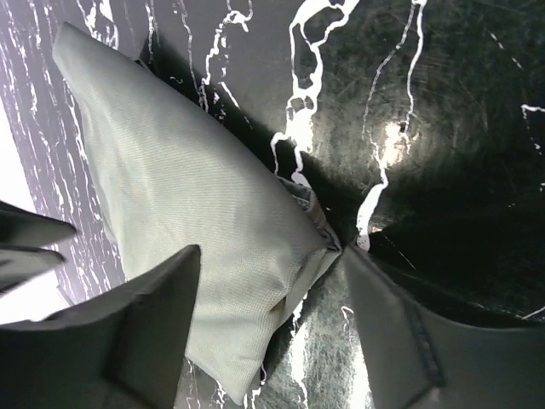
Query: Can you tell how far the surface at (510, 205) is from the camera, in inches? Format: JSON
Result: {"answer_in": 4.1}
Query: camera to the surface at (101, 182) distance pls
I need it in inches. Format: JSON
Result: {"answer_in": 11.0}
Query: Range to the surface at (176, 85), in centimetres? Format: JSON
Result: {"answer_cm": 21.0}
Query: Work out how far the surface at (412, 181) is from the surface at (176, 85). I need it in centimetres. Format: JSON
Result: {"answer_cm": 15.8}
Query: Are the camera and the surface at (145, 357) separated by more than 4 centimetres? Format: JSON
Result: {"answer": true}
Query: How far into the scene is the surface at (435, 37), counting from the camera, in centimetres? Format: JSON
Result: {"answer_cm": 10.4}
